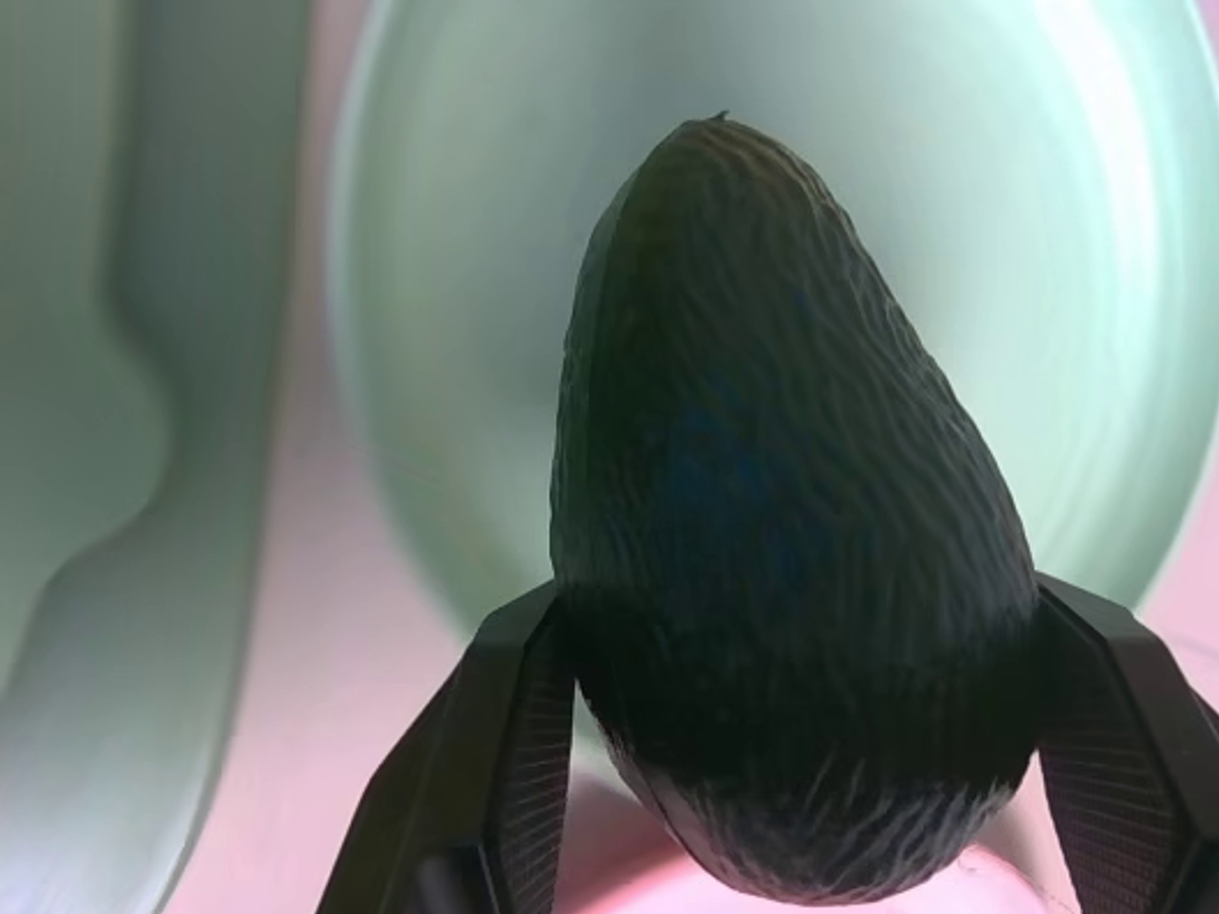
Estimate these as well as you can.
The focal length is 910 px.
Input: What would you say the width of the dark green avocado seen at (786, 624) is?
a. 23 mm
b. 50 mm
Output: b. 50 mm
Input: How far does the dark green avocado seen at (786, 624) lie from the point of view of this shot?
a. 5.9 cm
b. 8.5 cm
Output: b. 8.5 cm
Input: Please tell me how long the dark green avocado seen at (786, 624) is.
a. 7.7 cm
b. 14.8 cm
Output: a. 7.7 cm
